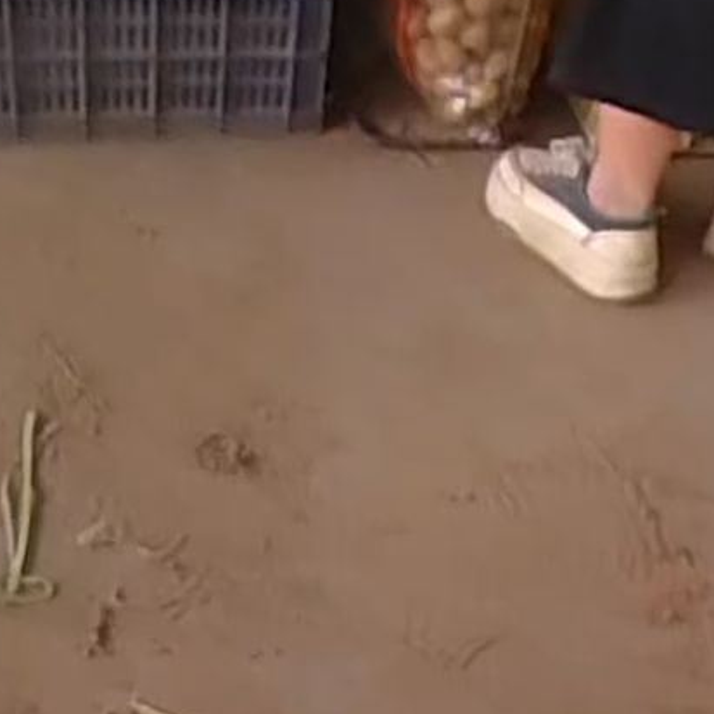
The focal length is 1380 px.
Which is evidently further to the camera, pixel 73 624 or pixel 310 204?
pixel 310 204

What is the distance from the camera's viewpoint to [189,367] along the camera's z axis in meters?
1.36

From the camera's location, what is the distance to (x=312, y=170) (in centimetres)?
157.2

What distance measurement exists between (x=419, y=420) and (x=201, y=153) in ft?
1.57

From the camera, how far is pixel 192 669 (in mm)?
1096

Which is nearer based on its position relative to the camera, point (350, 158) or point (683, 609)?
point (683, 609)

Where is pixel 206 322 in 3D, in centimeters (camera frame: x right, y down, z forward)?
(-15.2, -3.5, 139.6)

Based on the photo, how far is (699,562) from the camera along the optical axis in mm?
1261

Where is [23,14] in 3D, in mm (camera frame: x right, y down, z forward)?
(-372, -381, 1543)

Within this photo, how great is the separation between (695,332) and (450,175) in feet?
1.17

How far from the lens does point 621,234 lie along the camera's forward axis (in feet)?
4.73

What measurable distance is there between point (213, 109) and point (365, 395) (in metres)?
0.48

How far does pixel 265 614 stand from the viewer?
3.796 ft

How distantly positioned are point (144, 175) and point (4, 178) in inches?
6.10

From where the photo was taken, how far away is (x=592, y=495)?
4.294 ft

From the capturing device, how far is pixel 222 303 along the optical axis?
140.2cm

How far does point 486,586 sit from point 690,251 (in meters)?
0.57

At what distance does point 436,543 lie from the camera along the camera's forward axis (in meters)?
1.25

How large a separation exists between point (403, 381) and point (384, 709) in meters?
0.37

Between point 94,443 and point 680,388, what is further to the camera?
point 680,388

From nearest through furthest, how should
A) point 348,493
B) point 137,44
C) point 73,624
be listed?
1. point 73,624
2. point 348,493
3. point 137,44

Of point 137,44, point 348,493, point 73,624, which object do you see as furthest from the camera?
point 137,44

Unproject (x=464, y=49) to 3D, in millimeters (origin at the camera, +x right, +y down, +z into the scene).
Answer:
(128, -368, 1655)
